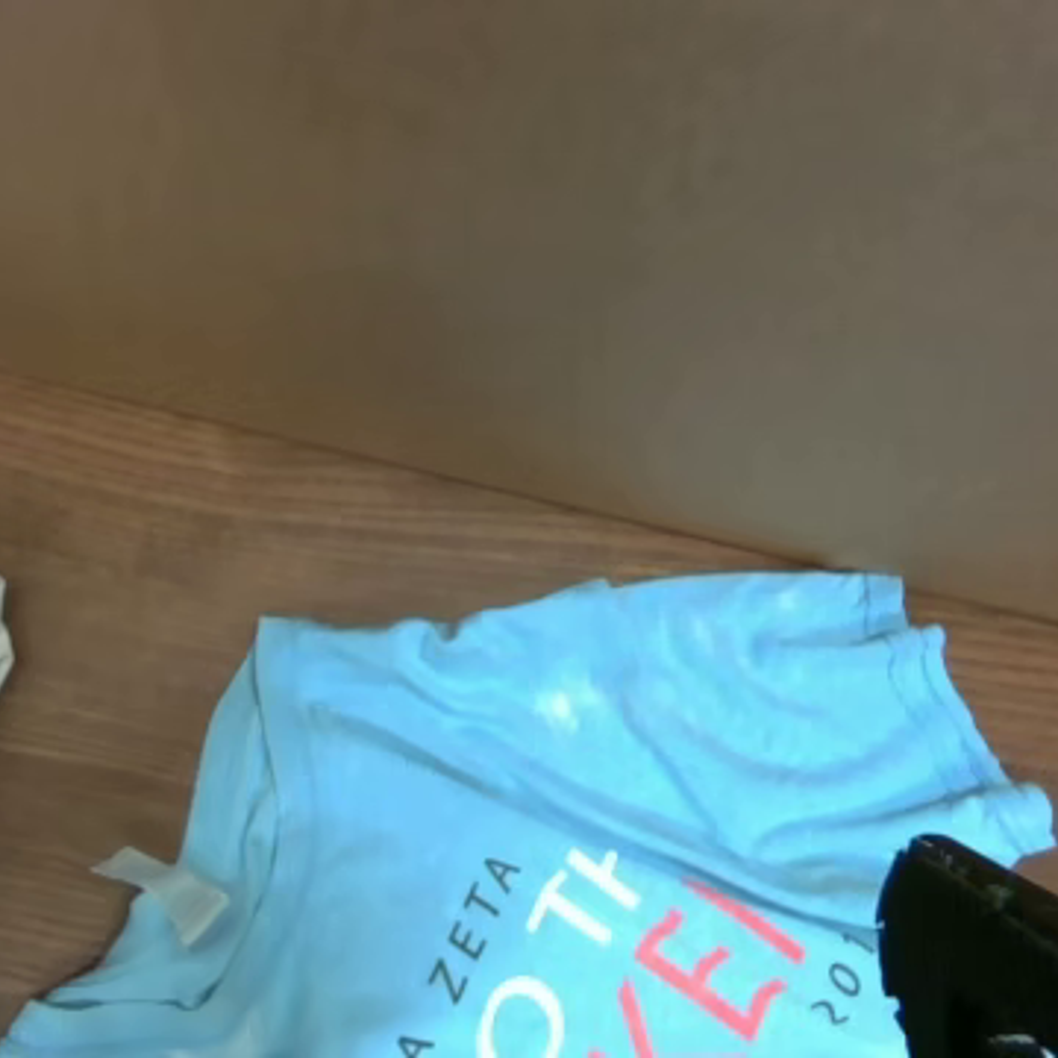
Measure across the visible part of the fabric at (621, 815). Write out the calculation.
True span ≈ 37.3 cm
Endpoints: (192, 815), (1050, 815)
Span in pixels = 1050 - 192 = 858 px
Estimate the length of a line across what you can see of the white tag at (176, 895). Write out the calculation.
True span ≈ 4.6 cm
Endpoints: (122, 851), (210, 924)
Span in pixels = √((210 - 122)² + (924 - 851)²) = 114 px
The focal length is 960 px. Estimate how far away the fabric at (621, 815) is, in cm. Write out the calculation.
Depth = focal length · true span / span in pixels = 960 · 37.3 / 858 = 41.7 cm
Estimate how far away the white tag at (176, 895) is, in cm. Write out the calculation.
Depth = focal length · true span / span in pixels = 960 · 4.6 / 114 = 38.7 cm
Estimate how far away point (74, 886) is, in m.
0.38
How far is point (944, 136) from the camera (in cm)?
21.1
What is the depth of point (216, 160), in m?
0.27
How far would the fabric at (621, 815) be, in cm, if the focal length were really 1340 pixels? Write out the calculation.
Depth = focal length · true span / span in pixels = 1340 · 37.3 / 858 = 58.3 cm
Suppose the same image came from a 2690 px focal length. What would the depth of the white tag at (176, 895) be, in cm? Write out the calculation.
Depth = focal length · true span / span in pixels = 2690 · 4.6 / 114 = 108.5 cm
